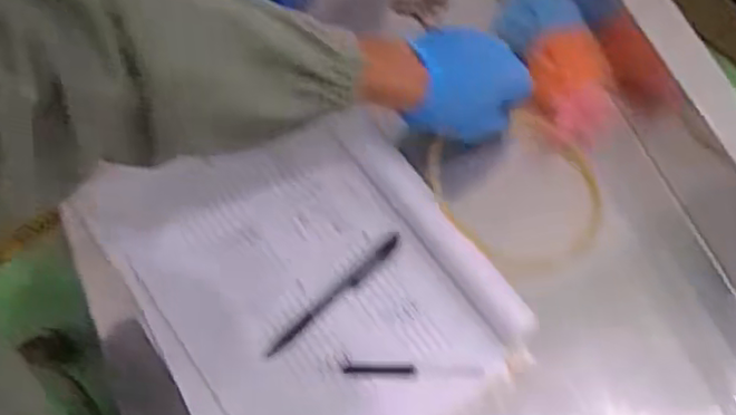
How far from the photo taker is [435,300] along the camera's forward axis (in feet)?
1.810

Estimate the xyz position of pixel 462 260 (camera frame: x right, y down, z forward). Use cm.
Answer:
(7.3, 4.1, 55.6)

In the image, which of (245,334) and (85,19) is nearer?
(85,19)

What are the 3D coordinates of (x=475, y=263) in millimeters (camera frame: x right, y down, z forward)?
(83, 44, 554)

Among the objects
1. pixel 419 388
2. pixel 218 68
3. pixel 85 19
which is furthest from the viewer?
pixel 419 388

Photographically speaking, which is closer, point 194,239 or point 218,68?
point 218,68

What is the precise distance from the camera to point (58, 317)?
0.977 meters

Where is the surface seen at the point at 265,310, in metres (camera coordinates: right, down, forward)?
(-0.078, 0.079, 0.550)

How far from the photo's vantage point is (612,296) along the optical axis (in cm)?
58.5

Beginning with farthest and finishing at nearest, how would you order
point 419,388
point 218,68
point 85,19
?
point 419,388 > point 218,68 > point 85,19

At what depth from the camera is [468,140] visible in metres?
0.586

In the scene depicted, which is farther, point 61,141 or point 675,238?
point 675,238

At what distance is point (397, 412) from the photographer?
20.46 inches

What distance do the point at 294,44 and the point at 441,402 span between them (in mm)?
274

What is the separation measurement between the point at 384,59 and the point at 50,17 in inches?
8.83

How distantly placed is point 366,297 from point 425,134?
0.447 ft

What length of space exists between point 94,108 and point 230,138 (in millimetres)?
95

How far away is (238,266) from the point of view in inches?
22.15

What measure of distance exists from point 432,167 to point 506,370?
6.56 inches

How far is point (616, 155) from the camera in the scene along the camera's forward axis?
0.593 meters

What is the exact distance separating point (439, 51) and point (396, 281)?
18.2 centimetres

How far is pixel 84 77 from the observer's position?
1.156 ft

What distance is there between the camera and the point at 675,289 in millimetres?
585
